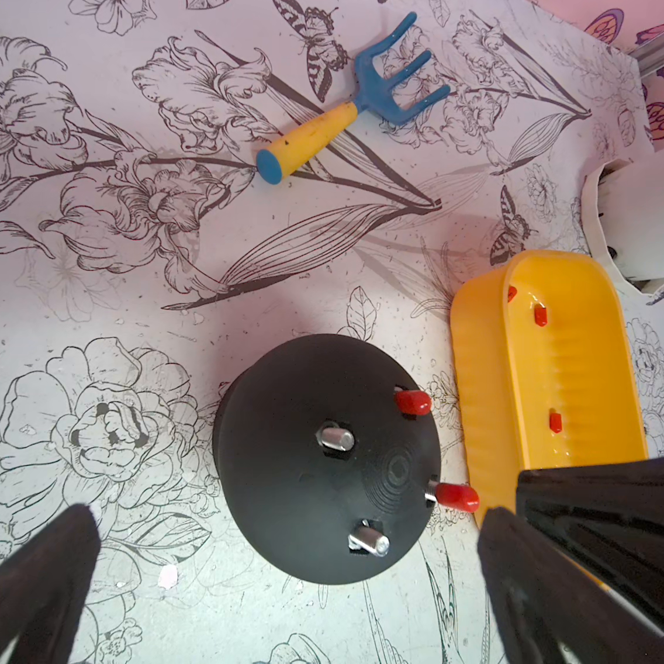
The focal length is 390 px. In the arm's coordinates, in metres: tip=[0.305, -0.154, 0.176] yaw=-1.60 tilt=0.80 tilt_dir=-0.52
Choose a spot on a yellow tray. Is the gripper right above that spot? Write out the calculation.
Yellow tray: at (533, 370)
Going straight down, the gripper lands at: (171, 451)
Gap right in the picture: about 0.351 m
Gap up in the picture: about 0.054 m
Picture right, in the arm's axes = (cos(yaw), sin(yaw)) = (cos(-1.60), sin(-1.60)) = (-0.029, -1.000)
Picture up, in the arm's axes = (-sin(yaw), cos(yaw)) = (1.000, -0.029)
Move = gap right * picture right + gap up * picture up = 0.351 * (-0.029, -1.000) + 0.054 * (1.000, -0.029) = (0.044, -0.353) m
Target = tip + move = (0.305, -0.154) + (0.044, -0.353) = (0.349, -0.507) m
Distance to move = sqrt(0.044^2 + (-0.353)^2) = 0.356 m
Lined up (within 0.02 m)? 0.356 >= 0.02, so no
